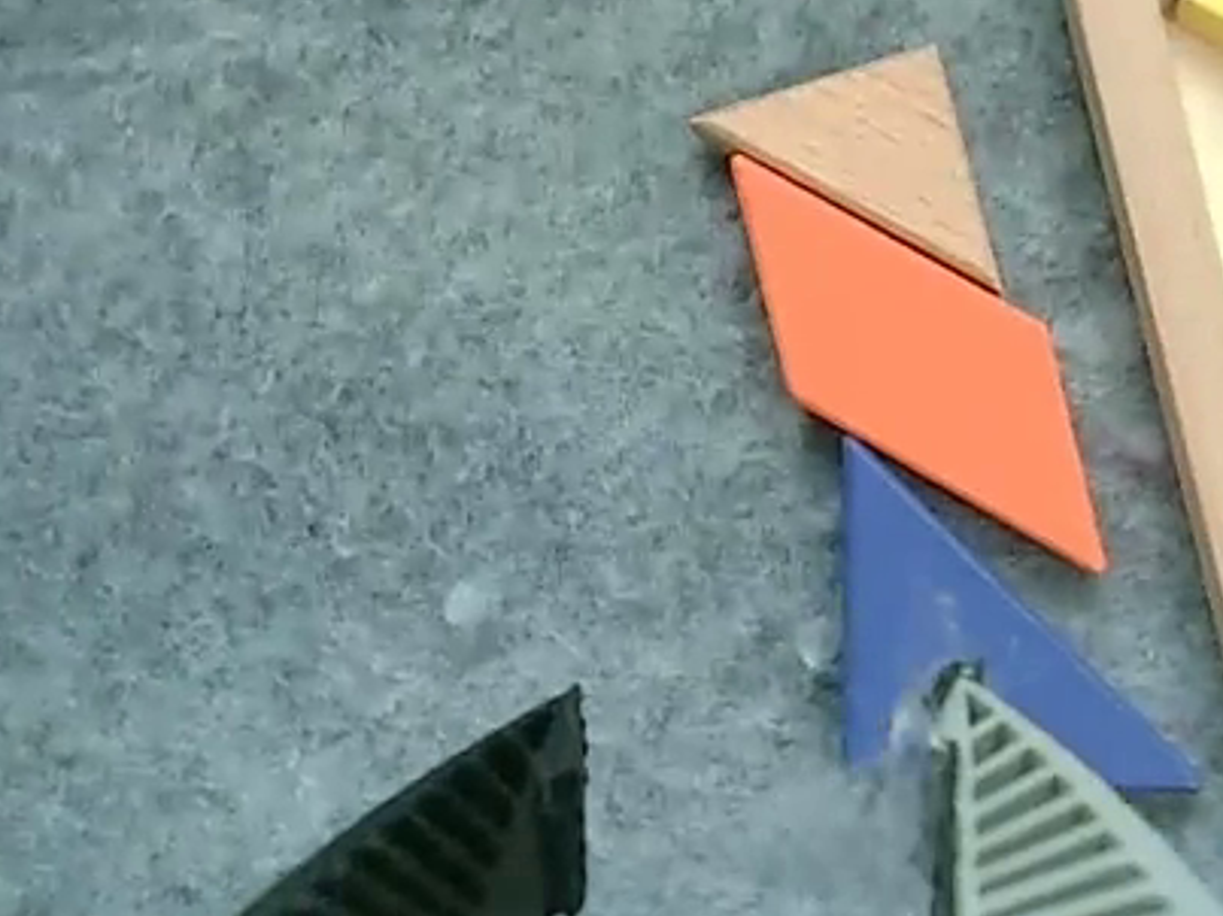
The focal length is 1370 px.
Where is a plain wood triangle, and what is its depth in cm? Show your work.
Pixel: (881, 147)
Opposite edges: (846, 207), (927, 48)
Size in the image = √((927 − 846)² + (207 − 48)²) = 178 px
Real size ≈ 2.3 cm
Depth = focal length × real size / size in the image = 1370 × 2.3 / 178 = 17.7 cm
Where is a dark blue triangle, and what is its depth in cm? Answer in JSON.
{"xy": [978, 644], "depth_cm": 18.4}
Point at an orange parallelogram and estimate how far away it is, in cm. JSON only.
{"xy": [921, 359], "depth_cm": 18.4}
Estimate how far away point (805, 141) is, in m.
0.186
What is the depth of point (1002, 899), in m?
0.098
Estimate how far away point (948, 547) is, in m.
0.184
